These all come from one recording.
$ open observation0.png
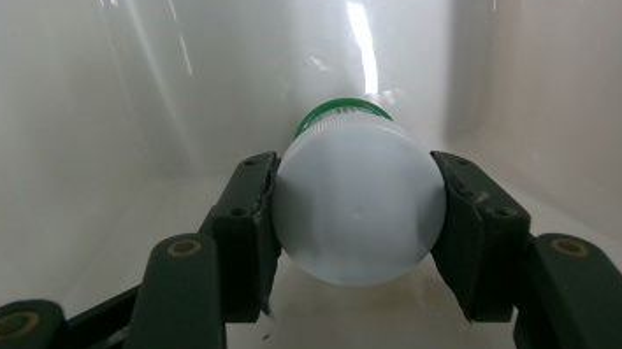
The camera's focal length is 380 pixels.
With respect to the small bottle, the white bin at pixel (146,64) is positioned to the left in the frame.
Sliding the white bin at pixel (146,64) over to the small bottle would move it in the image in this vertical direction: down.
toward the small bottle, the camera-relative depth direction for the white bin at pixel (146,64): closer
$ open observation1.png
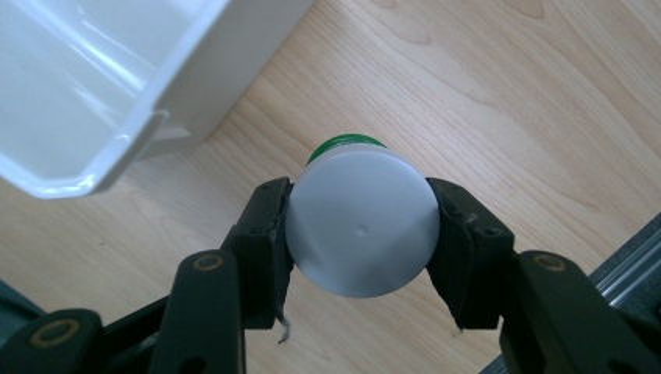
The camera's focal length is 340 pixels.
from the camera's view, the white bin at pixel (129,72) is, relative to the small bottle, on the left.
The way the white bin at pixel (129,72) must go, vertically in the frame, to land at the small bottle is down.
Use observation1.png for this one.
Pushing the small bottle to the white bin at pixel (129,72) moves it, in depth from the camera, farther
